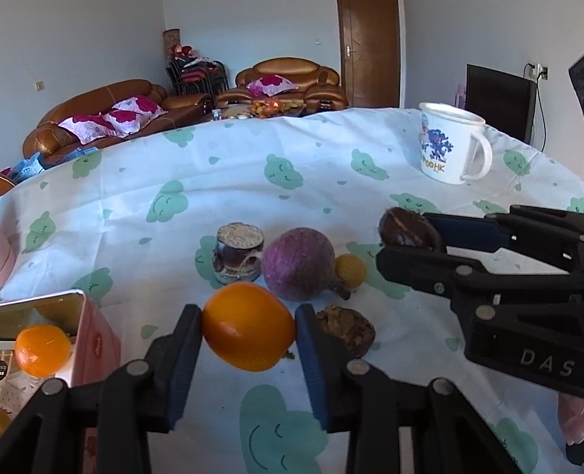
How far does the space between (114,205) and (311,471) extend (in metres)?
0.324

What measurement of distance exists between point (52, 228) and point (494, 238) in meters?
0.420

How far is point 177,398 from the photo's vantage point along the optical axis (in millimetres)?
70

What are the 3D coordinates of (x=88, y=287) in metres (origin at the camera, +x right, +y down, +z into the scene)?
(-0.167, 0.043, 0.199)

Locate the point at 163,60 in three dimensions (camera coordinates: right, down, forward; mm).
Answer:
(-1807, -2670, 3470)

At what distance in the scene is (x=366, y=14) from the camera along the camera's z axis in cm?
313.2

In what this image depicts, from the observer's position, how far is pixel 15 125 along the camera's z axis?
1478 mm

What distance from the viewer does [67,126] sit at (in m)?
1.718

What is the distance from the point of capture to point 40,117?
1.727 metres

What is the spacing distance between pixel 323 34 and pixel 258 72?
3.667ft

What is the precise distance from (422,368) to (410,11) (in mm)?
4397

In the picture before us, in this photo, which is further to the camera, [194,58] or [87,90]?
[194,58]

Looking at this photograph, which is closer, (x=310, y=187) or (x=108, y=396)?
(x=108, y=396)

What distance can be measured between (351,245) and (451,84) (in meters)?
3.162

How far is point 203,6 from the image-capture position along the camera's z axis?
3168mm

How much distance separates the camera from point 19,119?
1504mm

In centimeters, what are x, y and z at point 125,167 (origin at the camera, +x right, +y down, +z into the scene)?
(-20.4, -8.9, 31.5)

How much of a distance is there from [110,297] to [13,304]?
0.081 meters

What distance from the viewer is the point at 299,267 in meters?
0.175

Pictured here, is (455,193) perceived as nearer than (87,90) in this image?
Yes

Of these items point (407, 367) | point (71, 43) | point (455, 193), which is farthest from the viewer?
point (71, 43)

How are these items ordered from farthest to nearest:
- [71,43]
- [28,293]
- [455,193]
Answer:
[71,43], [455,193], [28,293]

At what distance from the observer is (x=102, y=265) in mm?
224
